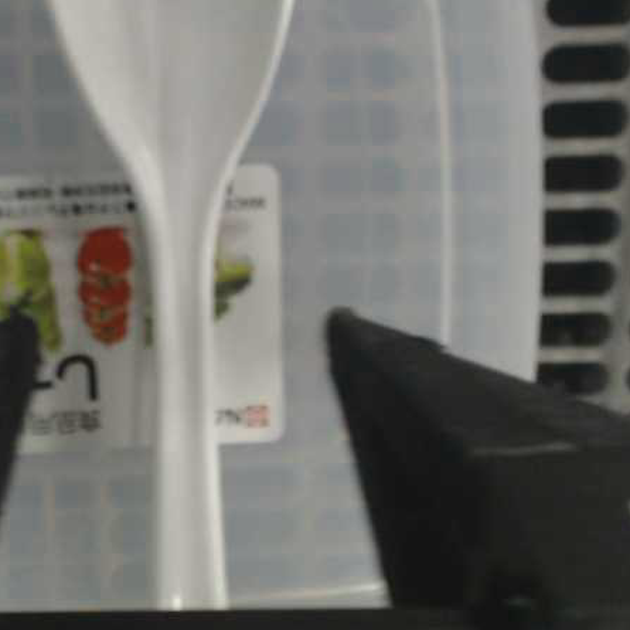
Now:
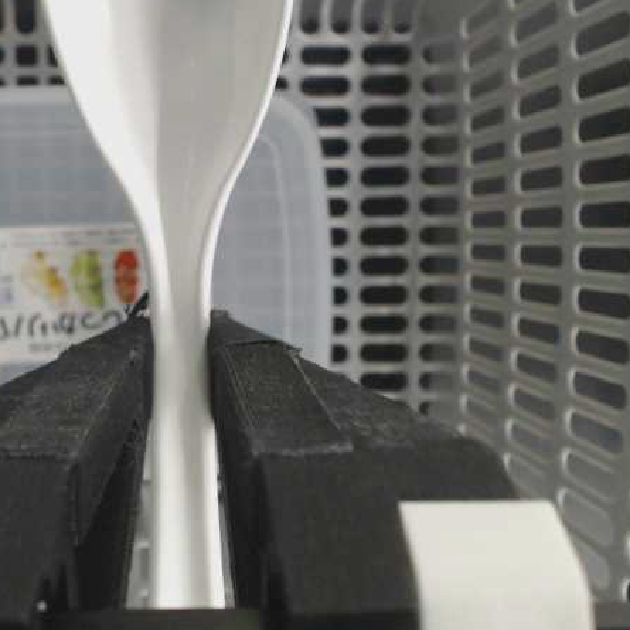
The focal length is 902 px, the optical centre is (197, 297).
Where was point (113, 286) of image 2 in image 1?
[78, 302]
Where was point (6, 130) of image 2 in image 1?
out of view
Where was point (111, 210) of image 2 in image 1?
[67, 148]
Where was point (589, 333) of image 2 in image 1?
out of view
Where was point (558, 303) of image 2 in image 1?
out of view
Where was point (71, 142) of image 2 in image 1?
out of view
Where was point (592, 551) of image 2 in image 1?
out of view
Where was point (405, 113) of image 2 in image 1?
out of view
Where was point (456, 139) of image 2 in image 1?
out of view
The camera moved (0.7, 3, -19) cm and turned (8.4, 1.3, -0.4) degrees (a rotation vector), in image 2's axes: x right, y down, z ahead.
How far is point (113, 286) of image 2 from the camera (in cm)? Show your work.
Match in image 1: (78, 302)
Lens distortion: small
With the camera's turn undone = (78, 302) rotated by (-8.4, -1.3, 0.4) degrees = (55, 435)
Shift in y = 435 - 286 = 149 px
Pixels from centre = 435 - 297 = 138 px
Depth = (focal length * move down - pixels from centre * move ahead) / shift = (902 * 3 - 138 * (-19)) / 149 = (2706 - (-2622)) / 149 = 5328 / 149 = 35.8 cm
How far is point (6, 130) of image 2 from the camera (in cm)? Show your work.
Match in image 1: out of view, so can't triangulate
Estimated depth ~ 34.9 cm
